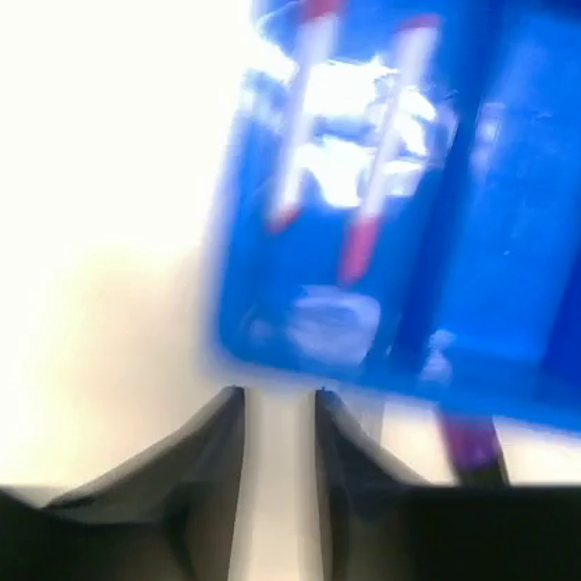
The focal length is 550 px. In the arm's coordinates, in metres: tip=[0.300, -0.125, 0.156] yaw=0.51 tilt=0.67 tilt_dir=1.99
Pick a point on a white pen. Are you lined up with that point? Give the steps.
White pen: pixel (417, 35)
Going straight down, the gripper lands at: (271, 335)
Gap right in the image: about 0.070 m
Gap up in the image: about 0.133 m
Image right, in the arm's axes = (cos(yaw), sin(yaw)) = (cos(0.51), sin(0.51)) = (0.873, 0.488)
Image up, in the arm's axes = (-sin(yaw), cos(yaw)) = (-0.488, 0.873)
Move = gap right * image right + gap up * image up = 0.070 * (0.873, 0.488) + 0.133 * (-0.488, 0.873) = (-0.004, 0.150) m
Goal = tip + move = (0.300, -0.125) + (-0.004, 0.150) = (0.296, 0.025) m
Length of the move = sqrt((-0.004)^2 + 0.150^2) = 0.150 m
Lined up (within 0.02 m)? 0.150 >= 0.02, so no
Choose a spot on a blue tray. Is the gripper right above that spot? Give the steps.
Blue tray: pixel (556, 279)
Going straight down, the gripper lands at: (271, 335)
Gap right in the image: about 0.150 m
Gap up in the image: about 0.019 m
Image right, in the arm's axes = (cos(yaw), sin(yaw)) = (cos(0.51), sin(0.51)) = (0.873, 0.488)
Image up, in the arm's axes = (-sin(yaw), cos(yaw)) = (-0.488, 0.873)
Move = gap right * image right + gap up * image up = 0.150 * (0.873, 0.488) + 0.019 * (-0.488, 0.873) = (0.122, 0.090) m
Goal = tip + move = (0.300, -0.125) + (0.122, 0.090) = (0.422, -0.035) m
Length of the move = sqrt(0.122^2 + 0.090^2) = 0.152 m
Lined up (within 0.02 m)? 0.152 >= 0.02, so no
